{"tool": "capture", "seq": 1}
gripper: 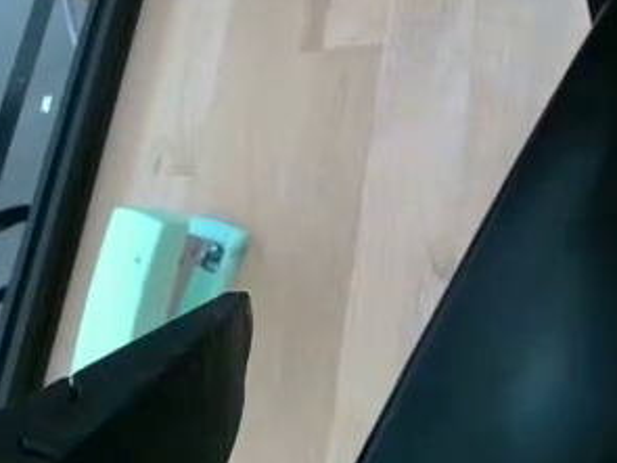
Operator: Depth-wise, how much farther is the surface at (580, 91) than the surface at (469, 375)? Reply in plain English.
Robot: The front-to-back separation from the surface at (469, 375) back to the surface at (580, 91) is 2.0 cm.
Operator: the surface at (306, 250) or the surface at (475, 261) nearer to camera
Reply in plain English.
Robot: The surface at (306, 250) and the surface at (475, 261) differ in depth, and the closer of them is the surface at (475, 261).
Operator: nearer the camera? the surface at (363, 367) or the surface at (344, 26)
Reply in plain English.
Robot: For the surface at (363, 367) versus the surface at (344, 26), closer to the camera is the surface at (363, 367).
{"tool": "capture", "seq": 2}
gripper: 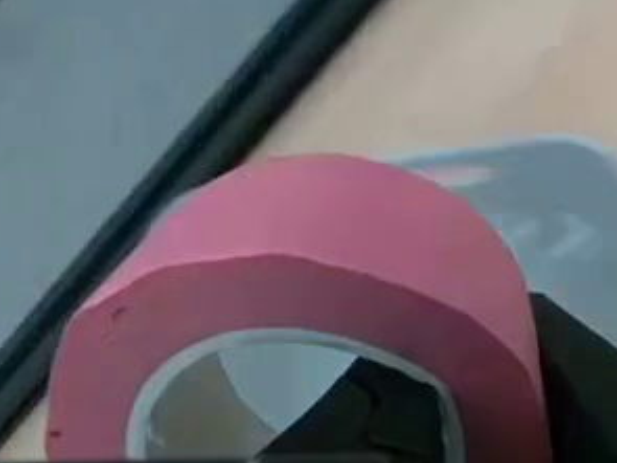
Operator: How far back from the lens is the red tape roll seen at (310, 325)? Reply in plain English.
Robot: The depth of the red tape roll seen at (310, 325) is 7.4 cm.
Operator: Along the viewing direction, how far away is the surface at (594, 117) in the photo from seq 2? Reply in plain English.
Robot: From the lens, the surface at (594, 117) in the photo from seq 2 is about 22.8 cm away.
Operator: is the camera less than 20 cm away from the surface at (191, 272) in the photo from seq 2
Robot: Yes
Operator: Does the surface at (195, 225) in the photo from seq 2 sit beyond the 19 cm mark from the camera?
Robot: No
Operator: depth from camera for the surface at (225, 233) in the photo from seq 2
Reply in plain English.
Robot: The camera sees the surface at (225, 233) in the photo from seq 2 at a depth of 7.8 cm.
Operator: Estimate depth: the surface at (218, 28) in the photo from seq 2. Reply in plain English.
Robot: The surface at (218, 28) in the photo from seq 2 is at a depth of 128.6 cm.
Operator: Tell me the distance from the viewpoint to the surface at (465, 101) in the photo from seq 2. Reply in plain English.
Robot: The camera sees the surface at (465, 101) in the photo from seq 2 at a depth of 24.7 cm.
